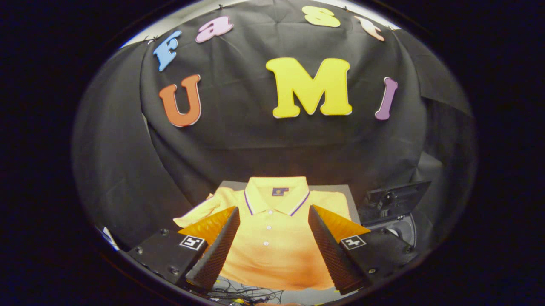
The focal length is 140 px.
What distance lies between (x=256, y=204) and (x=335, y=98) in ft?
1.87

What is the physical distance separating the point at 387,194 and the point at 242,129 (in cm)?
68.1

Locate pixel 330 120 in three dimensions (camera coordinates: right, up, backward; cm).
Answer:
(25.6, 19.1, -60.0)

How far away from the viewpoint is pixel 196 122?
2.051ft

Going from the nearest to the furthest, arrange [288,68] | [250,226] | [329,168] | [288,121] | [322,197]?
[250,226] < [322,197] < [288,68] < [288,121] < [329,168]

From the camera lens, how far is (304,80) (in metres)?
0.49

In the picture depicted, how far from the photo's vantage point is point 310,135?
654 mm

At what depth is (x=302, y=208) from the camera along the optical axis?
0.917 ft

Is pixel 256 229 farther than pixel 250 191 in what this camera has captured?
No

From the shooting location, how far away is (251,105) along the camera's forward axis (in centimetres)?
57.7

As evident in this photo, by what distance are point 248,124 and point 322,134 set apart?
362 mm

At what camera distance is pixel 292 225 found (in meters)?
0.24

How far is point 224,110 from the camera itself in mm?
594

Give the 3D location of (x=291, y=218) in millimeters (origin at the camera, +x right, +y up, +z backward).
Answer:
(30, -151, -254)

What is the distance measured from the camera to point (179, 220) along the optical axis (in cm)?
21.8

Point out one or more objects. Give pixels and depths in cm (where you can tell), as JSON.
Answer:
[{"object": "grey table", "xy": [349, 193], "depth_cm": 32.2}, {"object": "dark washing machine", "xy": [394, 212]}, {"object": "yellow polo shirt", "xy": [272, 238], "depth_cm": 20.5}]

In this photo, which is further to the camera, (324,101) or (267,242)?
(324,101)

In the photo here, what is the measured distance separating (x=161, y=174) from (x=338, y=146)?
3.595 feet
